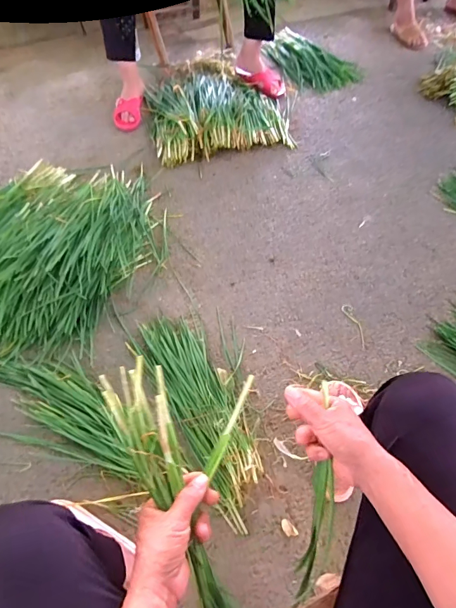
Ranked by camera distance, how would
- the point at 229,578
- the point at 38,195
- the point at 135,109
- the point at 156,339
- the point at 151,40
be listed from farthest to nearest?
1. the point at 151,40
2. the point at 135,109
3. the point at 38,195
4. the point at 156,339
5. the point at 229,578

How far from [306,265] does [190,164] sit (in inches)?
21.01

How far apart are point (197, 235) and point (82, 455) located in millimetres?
643

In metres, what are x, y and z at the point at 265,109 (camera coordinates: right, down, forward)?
(0.139, -0.715, 1.410)

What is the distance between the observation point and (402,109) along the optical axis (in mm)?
1423

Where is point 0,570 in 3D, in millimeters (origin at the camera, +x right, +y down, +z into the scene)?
(-200, 235, 337)

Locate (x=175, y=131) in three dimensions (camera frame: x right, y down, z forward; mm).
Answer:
(-177, -578, 1282)

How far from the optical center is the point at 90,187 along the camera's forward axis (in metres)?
1.12

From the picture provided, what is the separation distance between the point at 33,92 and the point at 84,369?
4.133 ft

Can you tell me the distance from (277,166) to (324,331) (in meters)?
0.64

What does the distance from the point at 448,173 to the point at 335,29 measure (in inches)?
43.42

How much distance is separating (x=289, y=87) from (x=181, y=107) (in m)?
0.48

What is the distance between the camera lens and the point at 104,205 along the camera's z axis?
1076 millimetres

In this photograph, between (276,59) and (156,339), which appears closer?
(156,339)

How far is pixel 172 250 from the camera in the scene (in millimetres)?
1087

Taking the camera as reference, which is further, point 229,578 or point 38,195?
point 38,195

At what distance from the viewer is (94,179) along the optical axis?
115.8cm

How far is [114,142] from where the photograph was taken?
4.457ft

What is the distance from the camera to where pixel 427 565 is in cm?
33.2

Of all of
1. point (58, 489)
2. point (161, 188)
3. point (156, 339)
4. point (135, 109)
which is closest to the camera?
point (58, 489)

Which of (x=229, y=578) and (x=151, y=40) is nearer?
(x=229, y=578)

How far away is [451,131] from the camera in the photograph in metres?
1.43

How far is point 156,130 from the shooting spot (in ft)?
4.41
